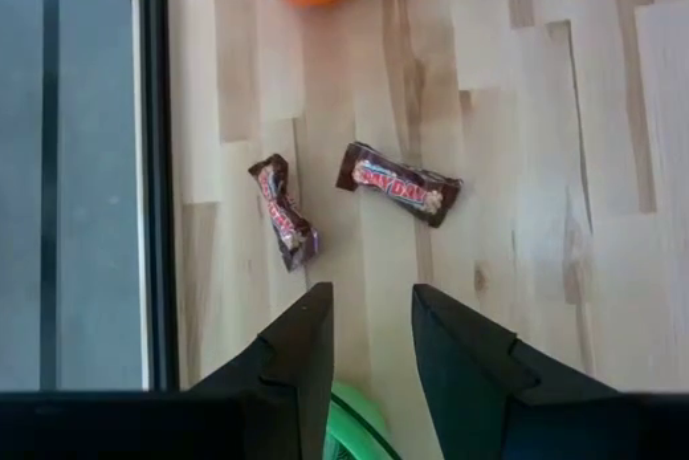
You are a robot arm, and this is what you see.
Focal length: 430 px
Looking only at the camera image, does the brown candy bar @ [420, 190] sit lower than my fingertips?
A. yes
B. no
B.
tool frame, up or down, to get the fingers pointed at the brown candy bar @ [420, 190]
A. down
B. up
A.
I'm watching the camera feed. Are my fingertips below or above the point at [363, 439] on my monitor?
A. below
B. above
B.
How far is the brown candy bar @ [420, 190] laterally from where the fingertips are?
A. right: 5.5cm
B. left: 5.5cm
A.
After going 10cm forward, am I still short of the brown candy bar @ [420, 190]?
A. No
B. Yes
B.
